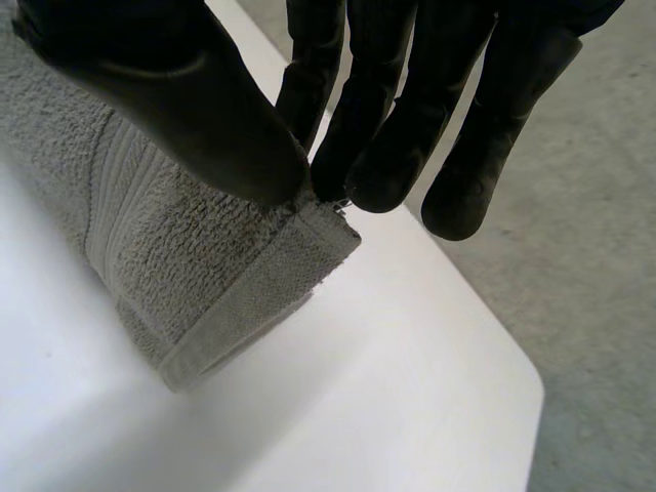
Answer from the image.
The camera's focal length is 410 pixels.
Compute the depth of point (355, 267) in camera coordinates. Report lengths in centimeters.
53.3 centimeters

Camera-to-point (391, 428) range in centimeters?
39.7 centimeters

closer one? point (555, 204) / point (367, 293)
point (367, 293)

